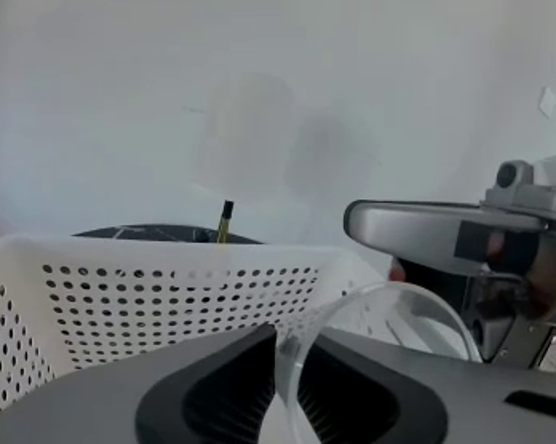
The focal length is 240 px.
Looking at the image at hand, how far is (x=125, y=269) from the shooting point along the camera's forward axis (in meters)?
0.181

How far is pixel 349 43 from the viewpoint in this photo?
0.445 m

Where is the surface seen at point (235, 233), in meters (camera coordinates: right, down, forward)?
(-0.114, 0.033, 0.646)

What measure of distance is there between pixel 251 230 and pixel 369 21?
0.595 m

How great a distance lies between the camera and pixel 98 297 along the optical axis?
182 mm

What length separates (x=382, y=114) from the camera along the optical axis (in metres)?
0.521

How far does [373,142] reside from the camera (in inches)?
21.78

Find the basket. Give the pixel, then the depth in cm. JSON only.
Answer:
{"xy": [88, 309], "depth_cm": 18.4}

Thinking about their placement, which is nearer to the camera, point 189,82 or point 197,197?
point 189,82

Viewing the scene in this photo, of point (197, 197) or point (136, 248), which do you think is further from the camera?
point (197, 197)

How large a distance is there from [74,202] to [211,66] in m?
0.544

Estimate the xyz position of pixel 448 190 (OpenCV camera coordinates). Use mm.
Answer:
(508, -87, 627)

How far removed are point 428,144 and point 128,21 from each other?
0.803 metres

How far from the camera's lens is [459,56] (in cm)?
45.1

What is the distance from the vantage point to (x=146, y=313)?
0.673ft

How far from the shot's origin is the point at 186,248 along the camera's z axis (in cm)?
19.3

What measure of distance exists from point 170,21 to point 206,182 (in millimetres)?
397

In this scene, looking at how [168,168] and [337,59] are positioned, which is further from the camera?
[168,168]

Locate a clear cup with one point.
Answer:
(401,318)
